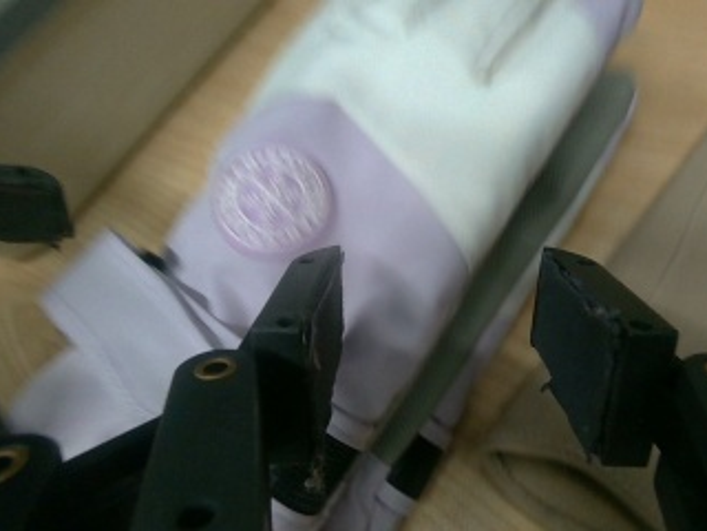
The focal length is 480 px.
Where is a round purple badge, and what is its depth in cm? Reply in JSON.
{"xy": [272, 200], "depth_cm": 10.5}
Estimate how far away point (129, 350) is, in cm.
10.7
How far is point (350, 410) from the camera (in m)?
0.094
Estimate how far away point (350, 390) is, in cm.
9.6
